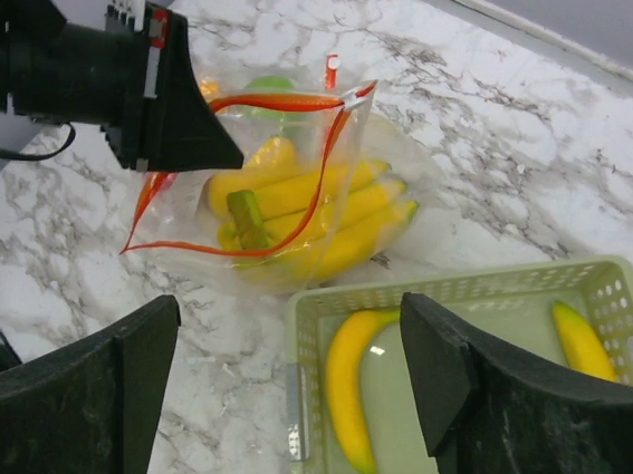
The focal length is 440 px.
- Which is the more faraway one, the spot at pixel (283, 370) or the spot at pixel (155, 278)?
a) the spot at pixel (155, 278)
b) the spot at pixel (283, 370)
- a
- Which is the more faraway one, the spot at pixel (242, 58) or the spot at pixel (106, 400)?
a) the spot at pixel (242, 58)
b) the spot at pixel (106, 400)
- a
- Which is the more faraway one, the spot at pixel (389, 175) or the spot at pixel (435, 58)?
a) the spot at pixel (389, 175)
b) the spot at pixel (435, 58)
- b
